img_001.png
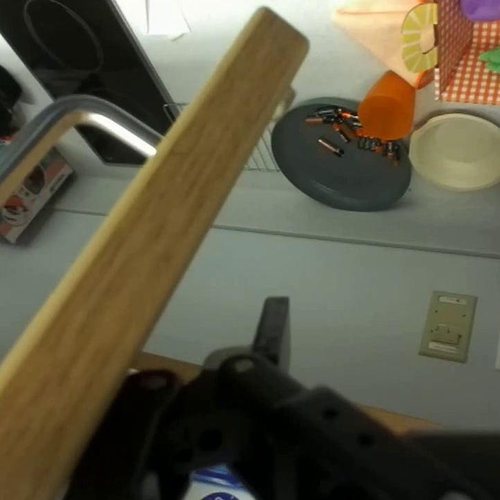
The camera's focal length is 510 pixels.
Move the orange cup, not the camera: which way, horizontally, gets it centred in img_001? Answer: left
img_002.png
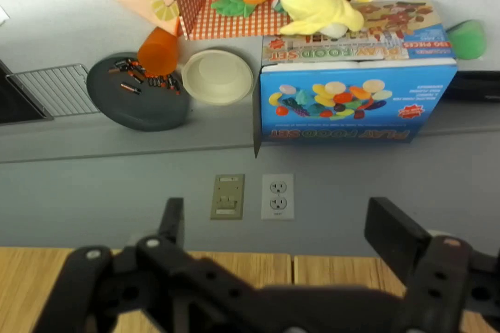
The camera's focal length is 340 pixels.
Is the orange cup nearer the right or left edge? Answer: left
